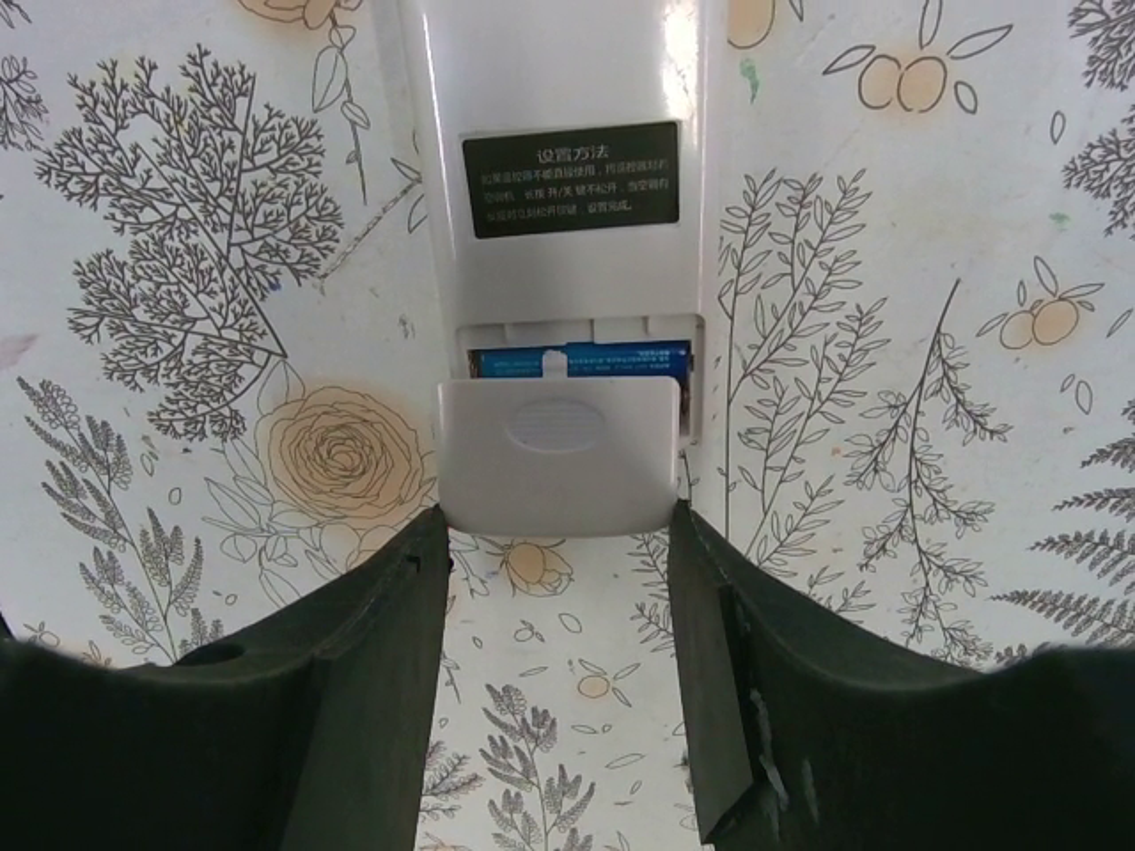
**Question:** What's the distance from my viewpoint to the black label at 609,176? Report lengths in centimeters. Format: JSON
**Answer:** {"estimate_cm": 12.0}

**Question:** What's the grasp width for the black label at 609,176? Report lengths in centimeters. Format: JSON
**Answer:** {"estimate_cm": 1.6}

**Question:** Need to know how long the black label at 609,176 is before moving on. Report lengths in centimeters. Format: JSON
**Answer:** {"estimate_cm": 3.6}

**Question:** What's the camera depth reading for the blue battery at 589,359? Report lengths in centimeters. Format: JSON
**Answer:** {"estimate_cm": 14.1}

